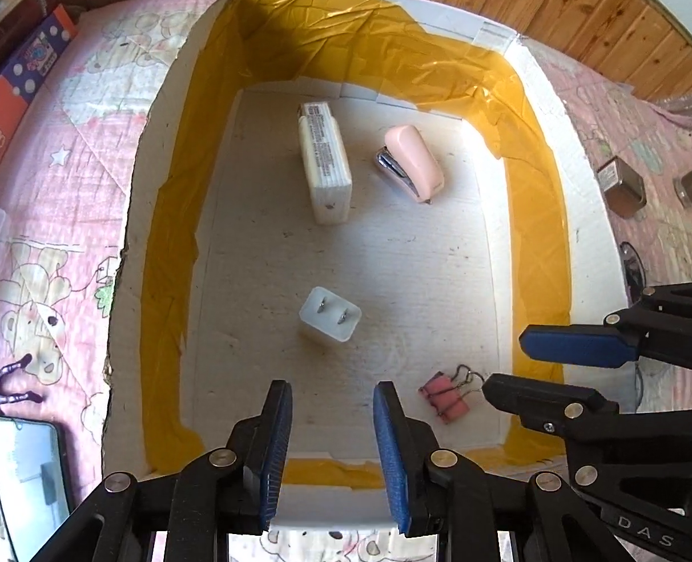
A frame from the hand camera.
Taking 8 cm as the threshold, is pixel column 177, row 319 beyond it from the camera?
Yes.
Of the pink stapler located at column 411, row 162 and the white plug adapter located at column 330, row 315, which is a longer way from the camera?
The pink stapler.
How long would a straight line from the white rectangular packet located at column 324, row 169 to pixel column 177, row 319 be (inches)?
4.8 in.
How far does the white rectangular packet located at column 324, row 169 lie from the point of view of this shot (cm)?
20.5 cm.
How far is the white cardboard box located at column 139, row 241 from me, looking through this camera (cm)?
12.7 cm.
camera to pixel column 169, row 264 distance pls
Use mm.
166 mm.
